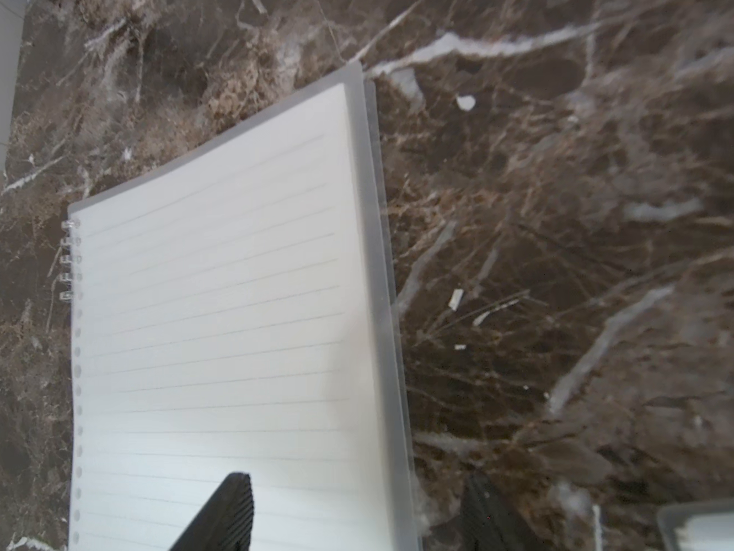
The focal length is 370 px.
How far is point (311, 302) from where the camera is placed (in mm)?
138

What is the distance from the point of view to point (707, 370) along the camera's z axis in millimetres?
88

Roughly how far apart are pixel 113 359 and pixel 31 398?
0.301 feet

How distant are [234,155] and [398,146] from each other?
0.262ft

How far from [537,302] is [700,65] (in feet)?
0.219

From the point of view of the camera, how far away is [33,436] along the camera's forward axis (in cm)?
21.9

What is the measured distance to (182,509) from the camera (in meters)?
0.155

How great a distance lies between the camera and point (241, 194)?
16.2 centimetres

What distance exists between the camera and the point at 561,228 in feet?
0.344

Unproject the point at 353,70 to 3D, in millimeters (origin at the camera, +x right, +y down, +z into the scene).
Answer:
(-5, -73, 143)

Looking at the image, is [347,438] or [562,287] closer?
[562,287]

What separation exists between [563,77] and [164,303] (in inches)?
7.14

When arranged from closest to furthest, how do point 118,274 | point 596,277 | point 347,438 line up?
point 596,277 → point 347,438 → point 118,274

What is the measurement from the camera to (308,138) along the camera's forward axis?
14.8cm

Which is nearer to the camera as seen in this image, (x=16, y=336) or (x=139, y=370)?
(x=139, y=370)

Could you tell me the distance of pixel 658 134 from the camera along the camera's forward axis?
0.321 ft

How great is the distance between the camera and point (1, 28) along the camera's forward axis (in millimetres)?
337

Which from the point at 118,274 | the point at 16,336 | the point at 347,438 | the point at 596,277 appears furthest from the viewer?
the point at 16,336

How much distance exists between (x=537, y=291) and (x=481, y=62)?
71 mm

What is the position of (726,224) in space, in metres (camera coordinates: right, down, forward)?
(0.084, -0.011, 0.090)

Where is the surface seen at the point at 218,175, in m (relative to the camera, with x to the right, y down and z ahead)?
(-0.069, -0.043, 0.170)

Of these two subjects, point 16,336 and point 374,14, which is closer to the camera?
point 374,14

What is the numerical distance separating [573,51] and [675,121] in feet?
0.107
